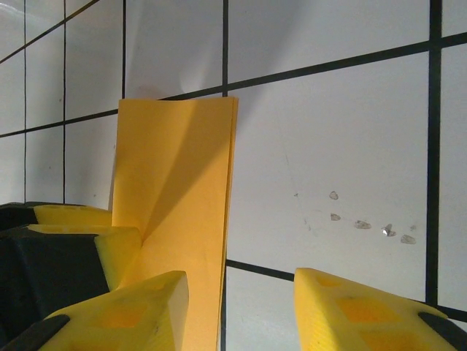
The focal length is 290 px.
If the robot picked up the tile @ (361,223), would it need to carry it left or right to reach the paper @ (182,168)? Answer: left
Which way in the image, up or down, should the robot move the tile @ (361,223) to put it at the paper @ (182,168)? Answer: up
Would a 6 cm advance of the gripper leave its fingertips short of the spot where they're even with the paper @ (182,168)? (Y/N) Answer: Y
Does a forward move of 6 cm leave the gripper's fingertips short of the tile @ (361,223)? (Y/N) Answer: N
